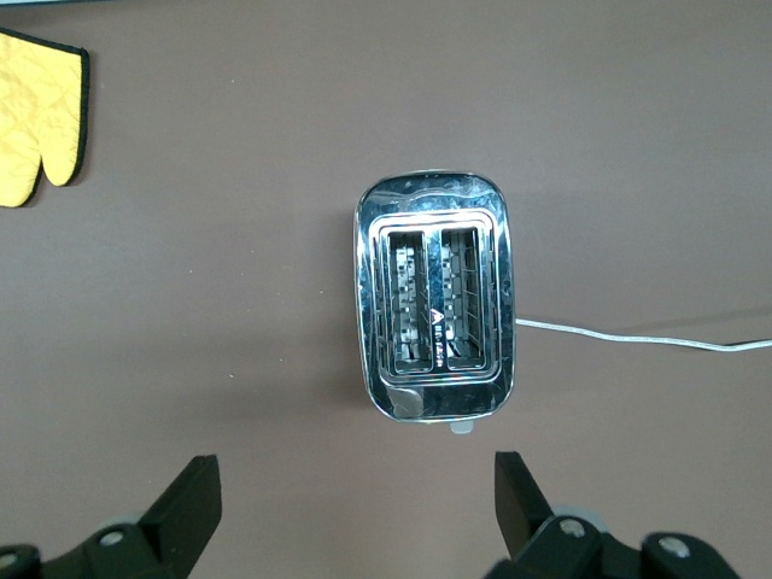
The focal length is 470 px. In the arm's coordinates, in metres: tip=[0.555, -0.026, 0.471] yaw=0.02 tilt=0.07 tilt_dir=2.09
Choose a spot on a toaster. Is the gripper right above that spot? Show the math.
Toaster: pixel (436, 297)
Spot straight below the gripper: (386, 336)
Offset right in the picture ≈ 0.050 m
Offset up in the picture ≈ 0.037 m
Picture right, in the arm's axes = (cos(yaw), sin(yaw)) = (cos(0.02), sin(0.02)) = (1.000, 0.020)
Picture up, in the arm's axes = (-sin(yaw), cos(yaw)) = (-0.020, 1.000)
Move = offset right · picture right + offset up · picture up = 0.050 · (1.000, 0.020) + 0.037 · (-0.020, 1.000) = (0.049, 0.038) m
Target = tip + move = (0.555, -0.026) + (0.049, 0.038) = (0.604, 0.012) m
Distance to move = √(0.049² + 0.038²) = 0.062 m
Lined up (within 0.02 m)? 0.062 ≥ 0.02, so no
